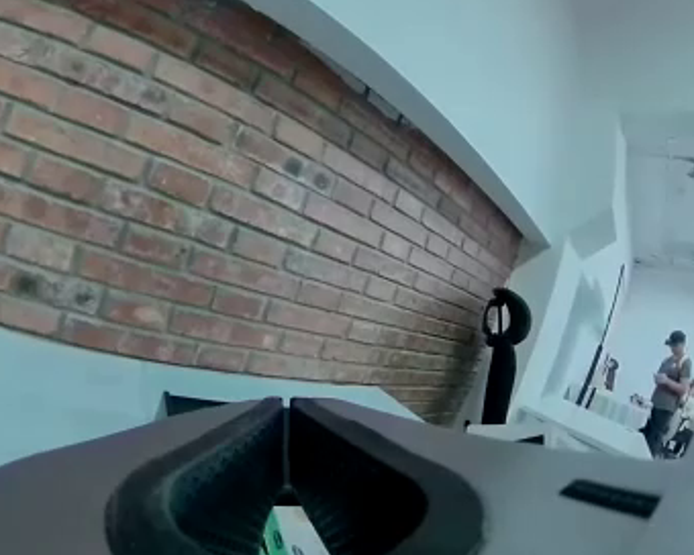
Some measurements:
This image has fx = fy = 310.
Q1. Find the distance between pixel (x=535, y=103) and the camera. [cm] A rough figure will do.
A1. 90 cm

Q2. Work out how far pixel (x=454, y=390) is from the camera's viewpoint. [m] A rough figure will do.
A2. 1.22 m

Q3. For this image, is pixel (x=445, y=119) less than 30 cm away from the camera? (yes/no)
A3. no

